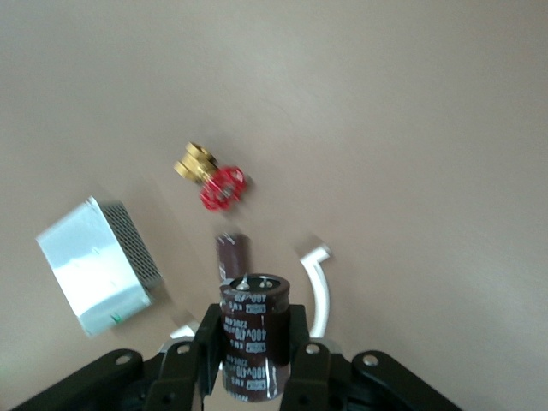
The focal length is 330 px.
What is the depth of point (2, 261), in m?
0.44
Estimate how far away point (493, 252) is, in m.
0.31
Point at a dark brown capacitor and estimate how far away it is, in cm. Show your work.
Pixel: (233, 246)
Edges: (218, 256), (248, 255)
Size in the image = sqrt((248 - 218)^2 + (256 - 255)^2) = 30 px
Real size: about 3.3 cm
Distance from the camera = focal length * real size / size in the image = 330 * 3.3 / 30 = 36.3 cm
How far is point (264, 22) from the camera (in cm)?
34.0
